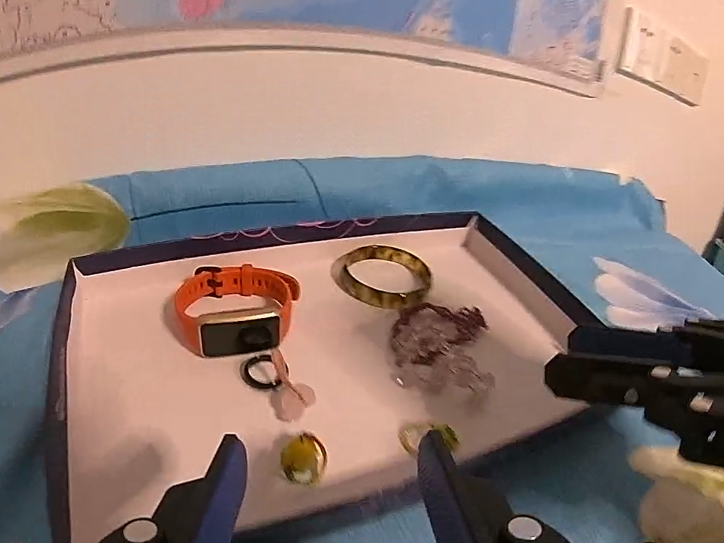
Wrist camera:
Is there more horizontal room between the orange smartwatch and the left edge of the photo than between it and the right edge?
No.
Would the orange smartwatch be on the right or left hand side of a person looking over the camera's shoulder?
Left.
